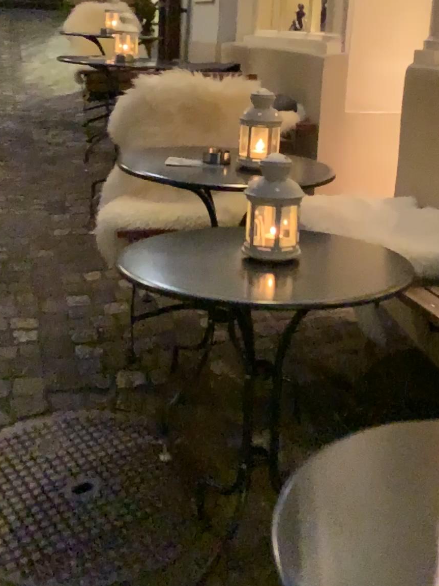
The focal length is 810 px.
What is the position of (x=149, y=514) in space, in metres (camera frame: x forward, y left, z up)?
(2.03, 0.17, -0.54)

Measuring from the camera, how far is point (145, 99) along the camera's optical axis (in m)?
2.75

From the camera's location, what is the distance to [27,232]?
367 cm

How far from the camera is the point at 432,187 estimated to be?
2.64 meters

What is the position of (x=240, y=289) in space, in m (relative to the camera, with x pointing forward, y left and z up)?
(1.42, -0.04, 0.01)

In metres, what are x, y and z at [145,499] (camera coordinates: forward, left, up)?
(2.08, 0.19, -0.52)

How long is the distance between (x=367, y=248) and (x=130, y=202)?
3.86 ft

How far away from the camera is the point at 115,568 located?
1.85m

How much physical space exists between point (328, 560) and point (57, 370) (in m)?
1.93

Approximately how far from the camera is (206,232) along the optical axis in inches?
75.3

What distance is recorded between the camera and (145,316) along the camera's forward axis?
9.34ft

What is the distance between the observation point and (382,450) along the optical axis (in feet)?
3.24

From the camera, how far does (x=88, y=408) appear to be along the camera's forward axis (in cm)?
244

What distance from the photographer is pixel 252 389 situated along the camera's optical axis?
7.33ft

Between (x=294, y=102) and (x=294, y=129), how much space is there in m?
0.22
